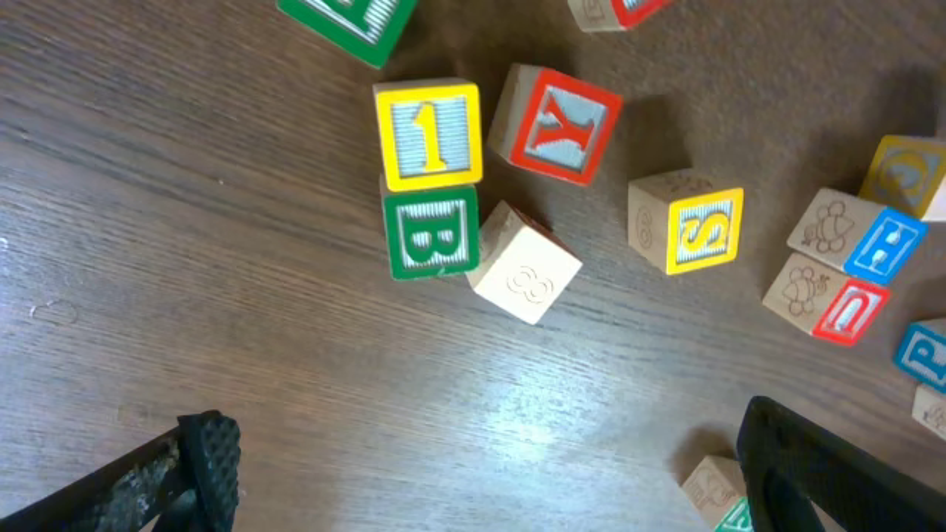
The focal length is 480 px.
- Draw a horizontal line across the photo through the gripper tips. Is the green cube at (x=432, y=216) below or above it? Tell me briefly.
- The green cube at (x=432, y=216) appears above the gripper tips in the photo.
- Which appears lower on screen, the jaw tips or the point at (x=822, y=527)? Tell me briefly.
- The point at (x=822, y=527) is lower in the photo.
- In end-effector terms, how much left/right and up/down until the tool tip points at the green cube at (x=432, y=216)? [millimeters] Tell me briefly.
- Correction is 13mm to the left and 18mm up.
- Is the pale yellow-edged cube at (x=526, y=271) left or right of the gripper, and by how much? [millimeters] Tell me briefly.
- About 20mm to the right.
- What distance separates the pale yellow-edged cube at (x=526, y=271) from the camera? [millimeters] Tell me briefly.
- Approximately 171mm.
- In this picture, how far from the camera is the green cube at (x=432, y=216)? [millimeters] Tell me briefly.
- It's 155mm away.
